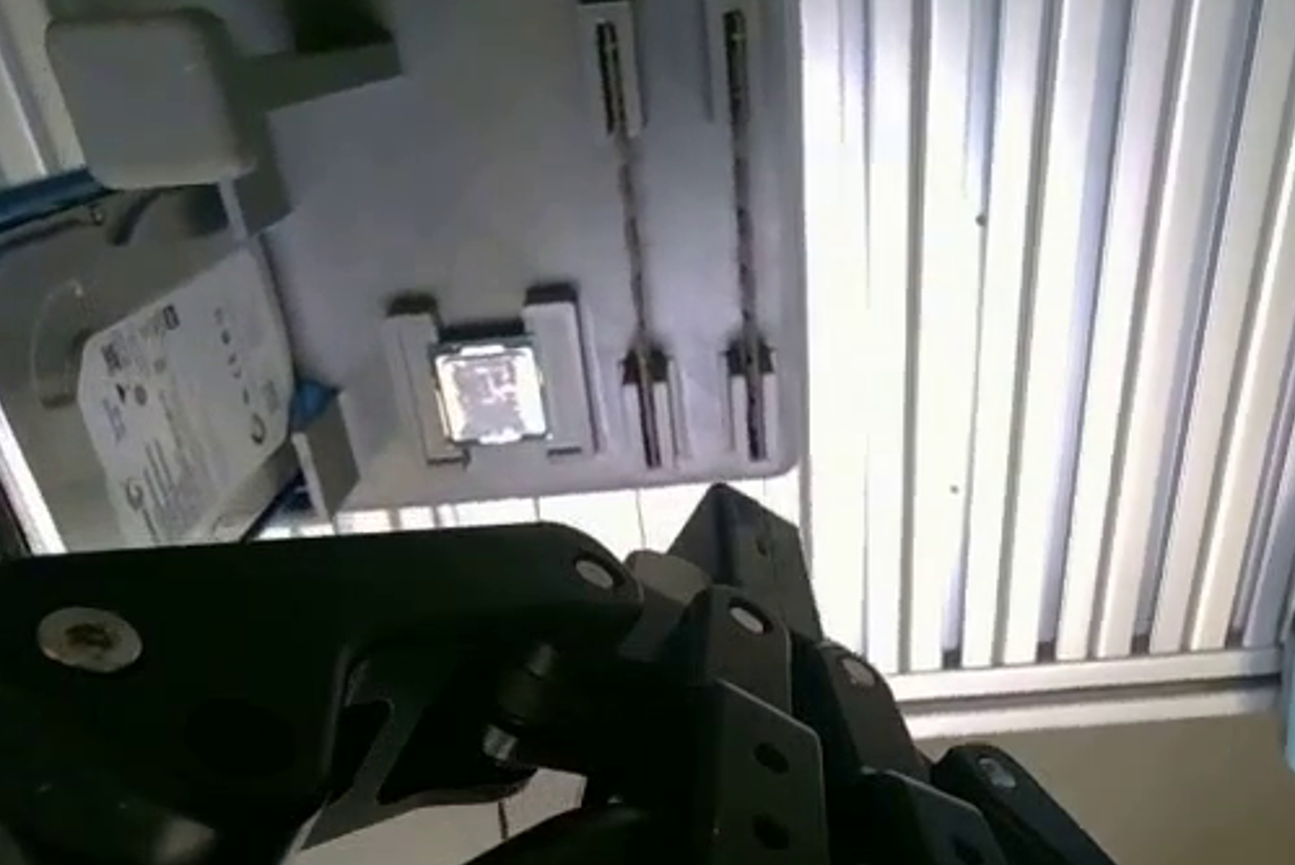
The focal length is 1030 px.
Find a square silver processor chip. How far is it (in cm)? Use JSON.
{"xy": [489, 383], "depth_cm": 34.5}
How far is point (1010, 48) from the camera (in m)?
0.314
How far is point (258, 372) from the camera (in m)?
0.318
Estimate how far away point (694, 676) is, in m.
0.104
